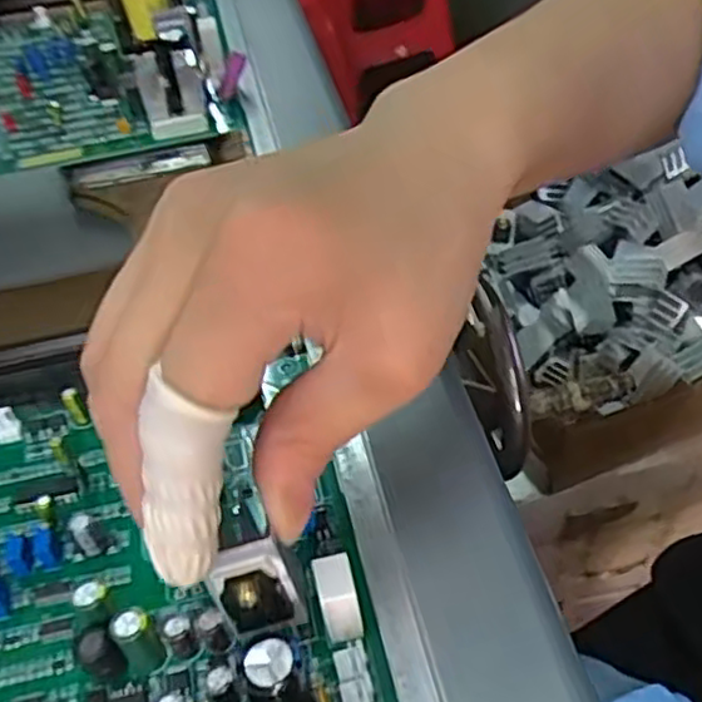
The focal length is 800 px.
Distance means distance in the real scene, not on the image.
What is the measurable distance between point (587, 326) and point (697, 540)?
17.4 centimetres

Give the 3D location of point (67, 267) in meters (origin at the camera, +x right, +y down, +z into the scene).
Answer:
(-0.183, -0.053, 0.527)

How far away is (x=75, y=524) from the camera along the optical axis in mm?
239

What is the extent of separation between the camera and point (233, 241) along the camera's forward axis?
16.2cm

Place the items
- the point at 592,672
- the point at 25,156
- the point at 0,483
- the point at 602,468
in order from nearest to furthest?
the point at 0,483
the point at 592,672
the point at 25,156
the point at 602,468

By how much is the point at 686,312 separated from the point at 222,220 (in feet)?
1.442

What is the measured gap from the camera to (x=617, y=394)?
1.386 feet

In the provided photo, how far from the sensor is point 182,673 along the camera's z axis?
0.214 metres

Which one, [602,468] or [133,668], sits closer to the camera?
[133,668]

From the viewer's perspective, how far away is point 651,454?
54.5 cm

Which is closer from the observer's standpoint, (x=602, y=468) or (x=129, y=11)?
(x=129, y=11)

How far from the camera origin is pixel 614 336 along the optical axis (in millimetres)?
561

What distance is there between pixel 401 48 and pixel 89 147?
1.824 metres

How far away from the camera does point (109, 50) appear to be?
0.459m

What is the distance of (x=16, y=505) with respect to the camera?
0.851 ft

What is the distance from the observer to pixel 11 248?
0.534m

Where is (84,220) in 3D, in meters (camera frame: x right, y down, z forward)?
(-0.177, -0.086, 0.546)

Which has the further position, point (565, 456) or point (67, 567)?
point (565, 456)

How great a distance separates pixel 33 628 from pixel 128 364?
0.337 feet

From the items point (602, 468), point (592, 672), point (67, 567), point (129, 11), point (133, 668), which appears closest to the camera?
point (133, 668)

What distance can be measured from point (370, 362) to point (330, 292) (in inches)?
0.95

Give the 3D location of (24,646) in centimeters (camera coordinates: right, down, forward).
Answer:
(-9.3, 8.5, 22.5)

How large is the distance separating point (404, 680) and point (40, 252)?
0.421 metres
